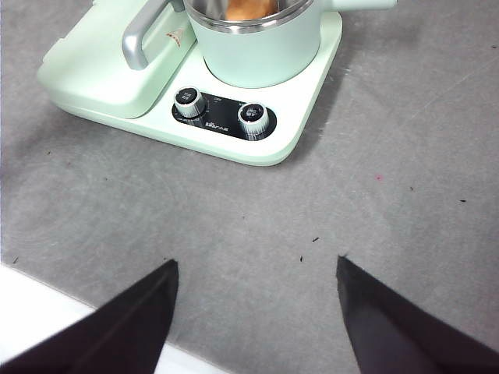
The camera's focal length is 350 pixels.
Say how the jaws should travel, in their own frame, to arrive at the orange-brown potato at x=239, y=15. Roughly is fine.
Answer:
2 centimeters to the left / 11 centimeters up / 32 centimeters forward
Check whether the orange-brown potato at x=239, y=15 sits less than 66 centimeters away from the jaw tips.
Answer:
Yes
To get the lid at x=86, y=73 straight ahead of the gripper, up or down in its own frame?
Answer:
Up
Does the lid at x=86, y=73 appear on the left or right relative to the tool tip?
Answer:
Left
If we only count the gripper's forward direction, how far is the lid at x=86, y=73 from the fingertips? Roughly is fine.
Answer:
36 centimeters
